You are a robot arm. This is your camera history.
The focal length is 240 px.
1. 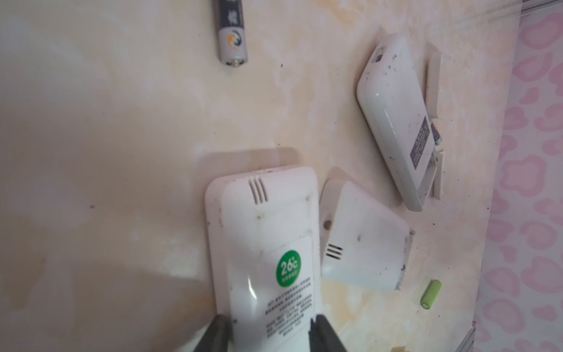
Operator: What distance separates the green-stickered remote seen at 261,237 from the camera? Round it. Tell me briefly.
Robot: Approximately 9 centimetres.
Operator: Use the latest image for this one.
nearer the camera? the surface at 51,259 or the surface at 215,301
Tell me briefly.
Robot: the surface at 51,259
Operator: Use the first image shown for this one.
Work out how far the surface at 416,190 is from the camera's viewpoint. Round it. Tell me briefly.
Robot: Maybe 20 centimetres.
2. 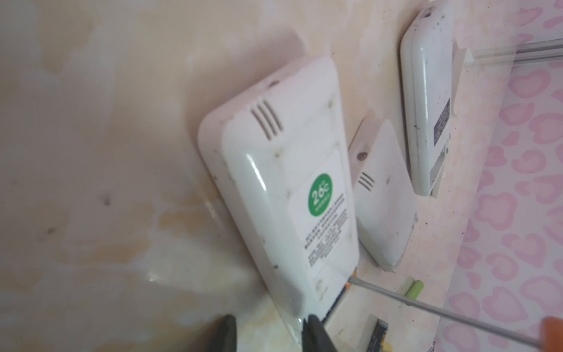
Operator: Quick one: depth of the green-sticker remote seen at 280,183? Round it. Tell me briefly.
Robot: Maybe 7 centimetres.
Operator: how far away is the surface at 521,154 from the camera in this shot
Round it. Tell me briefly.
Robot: Roughly 64 centimetres from the viewpoint.
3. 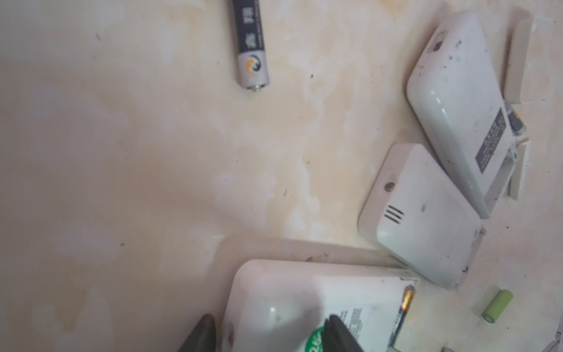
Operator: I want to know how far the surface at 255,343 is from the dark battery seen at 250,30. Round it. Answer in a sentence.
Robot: I get 10 centimetres.
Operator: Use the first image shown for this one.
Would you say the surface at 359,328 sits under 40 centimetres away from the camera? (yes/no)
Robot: Yes
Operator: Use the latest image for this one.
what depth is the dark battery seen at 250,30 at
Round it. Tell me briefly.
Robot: Maybe 8 centimetres.
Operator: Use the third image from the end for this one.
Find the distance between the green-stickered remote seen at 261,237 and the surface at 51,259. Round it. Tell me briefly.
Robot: About 6 centimetres.
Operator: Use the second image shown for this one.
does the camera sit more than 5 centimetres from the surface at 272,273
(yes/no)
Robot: Yes
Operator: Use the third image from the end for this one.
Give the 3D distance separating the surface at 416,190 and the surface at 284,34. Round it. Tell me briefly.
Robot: About 15 centimetres, straight-line.
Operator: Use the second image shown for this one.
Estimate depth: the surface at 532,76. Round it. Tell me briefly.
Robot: Depth: 66 centimetres.
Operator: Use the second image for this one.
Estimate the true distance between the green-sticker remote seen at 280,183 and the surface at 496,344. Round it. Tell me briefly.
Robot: Best guess: 80 centimetres.
